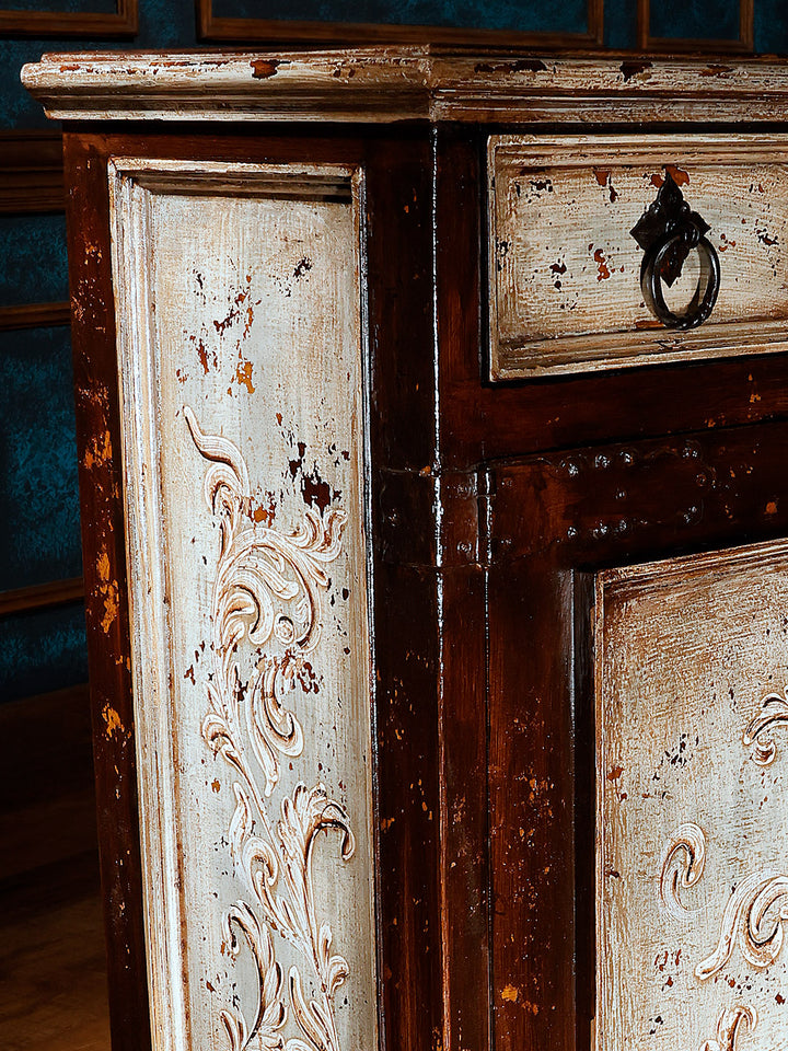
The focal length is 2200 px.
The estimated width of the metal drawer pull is 0.04 m.
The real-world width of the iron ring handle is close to 0.05 m.
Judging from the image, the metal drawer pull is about 0.09 m long.
